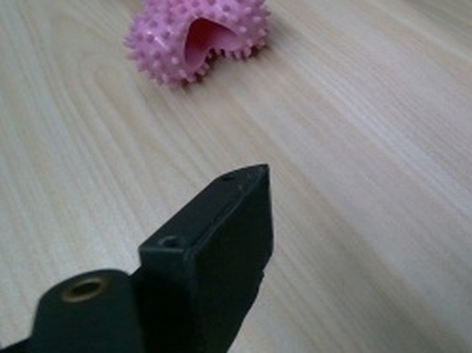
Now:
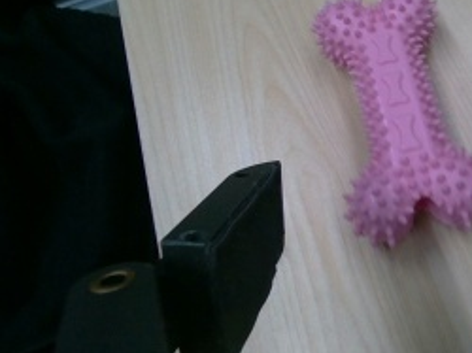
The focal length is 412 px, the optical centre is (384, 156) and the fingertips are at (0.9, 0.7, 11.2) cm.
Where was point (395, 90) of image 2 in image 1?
out of view
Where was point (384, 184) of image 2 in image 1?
[155, 16]
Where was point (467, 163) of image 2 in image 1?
out of view
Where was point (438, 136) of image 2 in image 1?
out of view
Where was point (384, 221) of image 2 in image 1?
[164, 54]
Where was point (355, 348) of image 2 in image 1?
[174, 180]
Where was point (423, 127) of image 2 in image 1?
out of view
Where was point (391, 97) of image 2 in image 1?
out of view
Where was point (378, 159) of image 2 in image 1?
[151, 5]
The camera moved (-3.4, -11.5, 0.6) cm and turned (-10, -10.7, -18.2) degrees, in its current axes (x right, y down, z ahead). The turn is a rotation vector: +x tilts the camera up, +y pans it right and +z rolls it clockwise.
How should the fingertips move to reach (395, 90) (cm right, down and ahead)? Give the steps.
In image 1: out of view, so can't triangulate
Depth by eye ≈ 16.8 cm
Right of the camera = (x - centre x) × depth / focal length = (395 - 384) × 16.8 / 412 = 0.4 cm
Down from the camera = (y - centre y) × depth / focal length = (90 - 156) × 16.8 / 412 = -2.7 cm
Offset = (right, down, depth) - fingertips = (0.4, -2.7, 16.8) - (0.9, 0.7, 11.2) = (-0.5, -3.4, 5.6) cm
Between the fingers? no
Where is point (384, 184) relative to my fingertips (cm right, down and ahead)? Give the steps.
In image 1: (155, 16)
Lens distortion: small
Corrected for the turn = (155, 16) rotated by (10, 10.7, 18.2) degrees = (296, -111)
Parallax in y = -111 - 184 = -295 px
Pixels from centre = -111 - 156 = -267 px
Depth = (focal length × move down - pixels from centre × move ahead) / parallax = (412 × (-11.5) - (-267) × 0.6) / (-295) = (-4738 - (-160.2)) / (-295) = -4577.8 / (-295) = 15.5 cm
Right of the camera = (x - centre x) × depth / focal length = (384 - 384) × 15.5 / 412 = 0.0 cm
Down from the camera = (y - centre y) × depth / focal length = (184 - 156) × 15.5 / 412 = 1.1 cm
Offset = (right, down, depth) - fingertips = (0.0, 1.1, 15.5) - (0.9, 0.7, 11.2) = (-0.9, 0.4, 4.3) cm
Between the fingers? no
